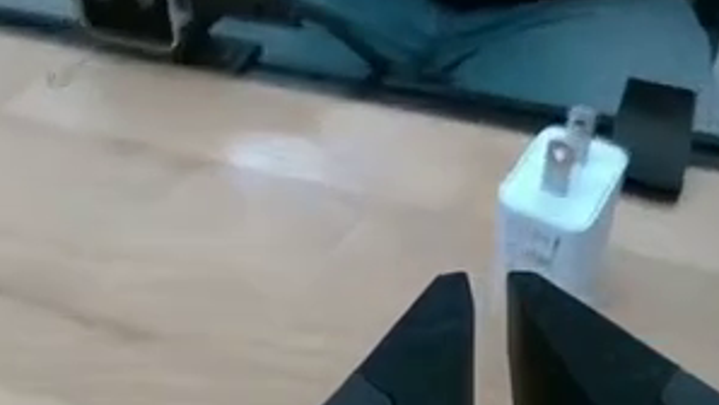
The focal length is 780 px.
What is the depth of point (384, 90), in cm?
29.1
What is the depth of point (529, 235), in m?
0.19
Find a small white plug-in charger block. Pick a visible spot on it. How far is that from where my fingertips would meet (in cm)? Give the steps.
Where the fingertips would meet: pixel (481, 296), depth ≈ 11.0 cm
Small white plug-in charger block: pixel (560, 189), depth ≈ 18.7 cm
Ahead = object depth − fingertip depth = 18.7 − 11.0 = 7.7 cm
Right of the fingertips ≈ 2.6 cm
Down from the fingertips ≈ -1.2 cm
Total distance = √(ahead² + right² + down²) = √(7.7² + 2.6² + (-1.2)²) = 8.2 cm
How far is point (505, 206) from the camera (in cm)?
18.5
